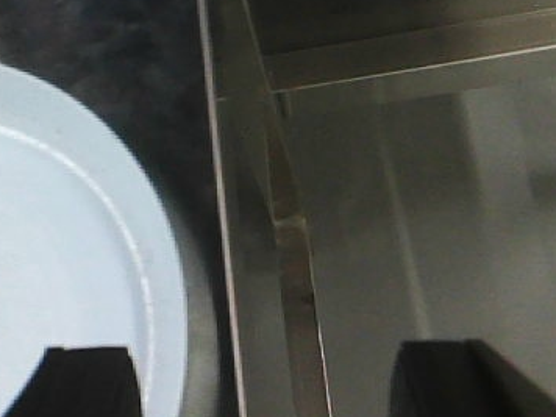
Along the camera's optical axis, how much farther is the surface at (416,44) than the surface at (220,370)?
a. 287 mm b. 474 mm
b
Estimate depth: the surface at (35,317).
a. 108 mm b. 476 mm c. 226 mm
c
Tell me how far it is between the surface at (388,189) and the surface at (416,44).
a. 645 mm b. 398 mm
b
I'm trying to figure out how much farther back the surface at (388,189) is than the surface at (186,350). Any idea?
a. 451 mm b. 865 mm
b
